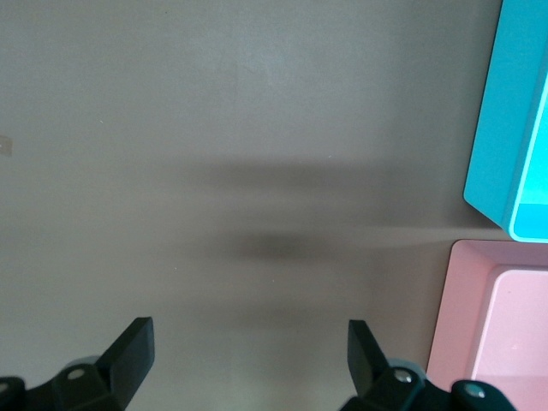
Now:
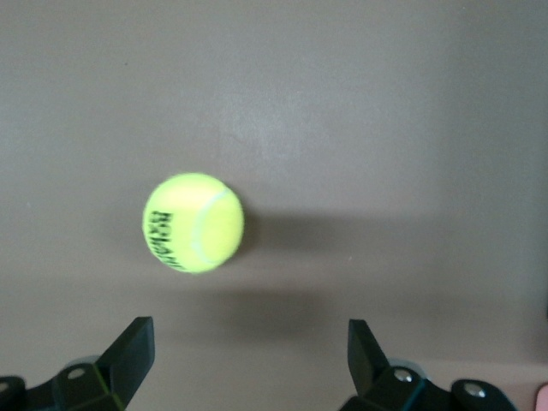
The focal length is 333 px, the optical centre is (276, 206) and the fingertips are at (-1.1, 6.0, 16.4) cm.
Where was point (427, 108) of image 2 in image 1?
[386, 44]
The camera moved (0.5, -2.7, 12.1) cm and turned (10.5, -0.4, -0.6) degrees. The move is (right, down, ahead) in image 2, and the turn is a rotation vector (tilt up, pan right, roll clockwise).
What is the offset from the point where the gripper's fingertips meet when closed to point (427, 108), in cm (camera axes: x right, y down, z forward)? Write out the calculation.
Match in image 1: (386, 44)
Lens distortion: small
Without the rotation = (386, 44) rotated by (-10.5, 0.4, 0.6) degrees = (382, 115)
Parallax in x = 382 − 427 = -45 px
Pixels from centre = 382 − 276 = 106 px
Depth = (focal length × move right − pixels from centre × move ahead) ÷ parallax = (333 × 0.5 − 106 × 12.1) ÷ (-45) = (166.5 − 1282.6) ÷ (-45) = -1116.1 ÷ (-45) = 24.8 cm
Right of the camera ≈ 11.4 cm
Down from the camera ≈ -7.4 cm
From the fingertips = (right, down, depth) − fingertips = (11.4, -7.4, 24.8) − (-1.1, 6.0, 16.4) = (12.5, -13.4, 8.4) cm
Between the fingers? no
